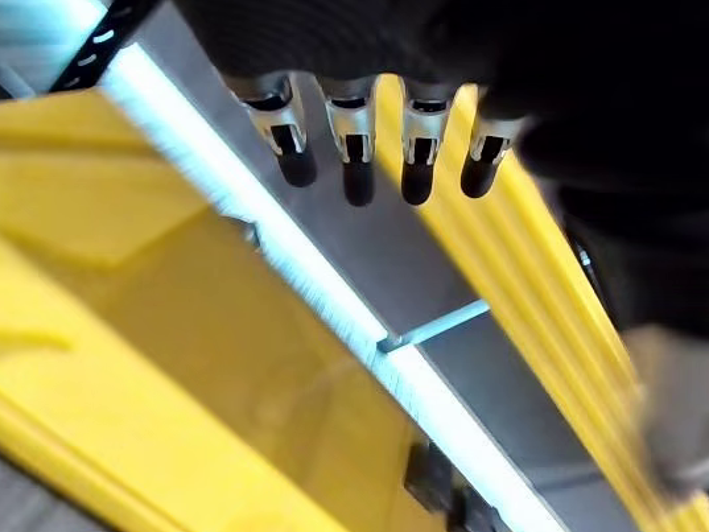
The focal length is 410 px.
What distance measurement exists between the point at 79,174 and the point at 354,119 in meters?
0.463

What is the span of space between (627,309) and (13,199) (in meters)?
0.523

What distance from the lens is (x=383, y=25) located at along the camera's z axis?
64 mm

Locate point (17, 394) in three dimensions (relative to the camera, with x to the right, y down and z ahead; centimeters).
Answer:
(-27.5, 10.6, 35.7)

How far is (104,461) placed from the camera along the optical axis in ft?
1.249

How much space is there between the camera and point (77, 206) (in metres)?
0.479

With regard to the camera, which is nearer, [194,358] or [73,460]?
[73,460]

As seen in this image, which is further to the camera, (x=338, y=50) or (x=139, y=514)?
(x=139, y=514)

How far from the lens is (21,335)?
1.243 feet

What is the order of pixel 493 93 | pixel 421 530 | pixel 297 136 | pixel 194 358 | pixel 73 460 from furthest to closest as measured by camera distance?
pixel 421 530 → pixel 194 358 → pixel 73 460 → pixel 297 136 → pixel 493 93

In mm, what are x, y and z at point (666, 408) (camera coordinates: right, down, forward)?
(79, 36, 99)

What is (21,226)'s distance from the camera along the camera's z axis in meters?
0.423

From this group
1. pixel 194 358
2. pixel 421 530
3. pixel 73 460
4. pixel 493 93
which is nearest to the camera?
pixel 493 93

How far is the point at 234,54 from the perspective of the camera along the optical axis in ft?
0.231

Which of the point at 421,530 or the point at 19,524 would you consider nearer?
the point at 19,524

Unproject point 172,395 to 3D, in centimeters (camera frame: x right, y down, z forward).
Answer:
(-19.3, 13.9, 45.4)

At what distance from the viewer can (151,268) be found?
51.1 cm

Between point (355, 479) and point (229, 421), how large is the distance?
0.230m

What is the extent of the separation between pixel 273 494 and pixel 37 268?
34.5 centimetres

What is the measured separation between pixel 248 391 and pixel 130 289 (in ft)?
0.598

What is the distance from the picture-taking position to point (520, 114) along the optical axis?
68 mm

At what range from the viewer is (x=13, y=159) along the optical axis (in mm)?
448

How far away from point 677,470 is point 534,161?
0.131 meters
